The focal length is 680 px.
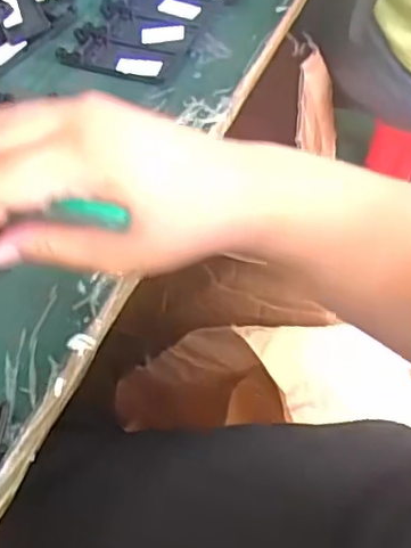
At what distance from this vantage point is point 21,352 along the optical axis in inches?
15.43

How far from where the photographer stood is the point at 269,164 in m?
0.354

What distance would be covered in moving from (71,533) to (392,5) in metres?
0.650

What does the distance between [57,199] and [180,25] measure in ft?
1.051

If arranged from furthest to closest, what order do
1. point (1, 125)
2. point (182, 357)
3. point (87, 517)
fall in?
1. point (182, 357)
2. point (87, 517)
3. point (1, 125)

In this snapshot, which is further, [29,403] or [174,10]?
[174,10]

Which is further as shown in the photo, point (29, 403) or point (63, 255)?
point (29, 403)

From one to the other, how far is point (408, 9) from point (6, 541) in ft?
2.193

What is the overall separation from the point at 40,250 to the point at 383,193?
0.607 feet

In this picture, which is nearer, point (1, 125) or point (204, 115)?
point (1, 125)

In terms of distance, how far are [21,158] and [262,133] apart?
2.389 ft

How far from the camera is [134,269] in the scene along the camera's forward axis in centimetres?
33.1

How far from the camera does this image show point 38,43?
55.4 cm

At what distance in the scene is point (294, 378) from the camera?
0.673 metres

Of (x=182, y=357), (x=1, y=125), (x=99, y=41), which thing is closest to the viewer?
(x=1, y=125)

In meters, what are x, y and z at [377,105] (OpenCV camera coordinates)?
(0.226, -0.223, 0.905)

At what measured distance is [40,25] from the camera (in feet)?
1.830

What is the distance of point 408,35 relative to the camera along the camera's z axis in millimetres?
777

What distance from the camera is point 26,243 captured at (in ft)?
1.077

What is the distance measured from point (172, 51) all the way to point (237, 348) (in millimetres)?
346

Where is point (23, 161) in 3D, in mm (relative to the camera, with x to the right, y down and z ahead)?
(-82, -51, 298)

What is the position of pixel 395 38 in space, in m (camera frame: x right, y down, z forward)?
(0.219, -0.273, 0.787)

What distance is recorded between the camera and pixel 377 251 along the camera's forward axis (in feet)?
1.188
